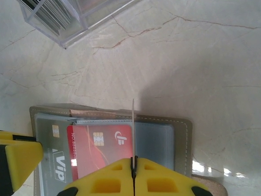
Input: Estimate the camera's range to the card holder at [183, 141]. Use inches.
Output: Around 4.8in.
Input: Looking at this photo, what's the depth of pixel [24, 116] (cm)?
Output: Around 18.9cm.
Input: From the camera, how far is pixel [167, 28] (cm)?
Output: Approximately 11.9cm.
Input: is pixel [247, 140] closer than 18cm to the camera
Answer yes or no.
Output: yes
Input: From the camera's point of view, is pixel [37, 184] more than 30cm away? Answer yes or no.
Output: no
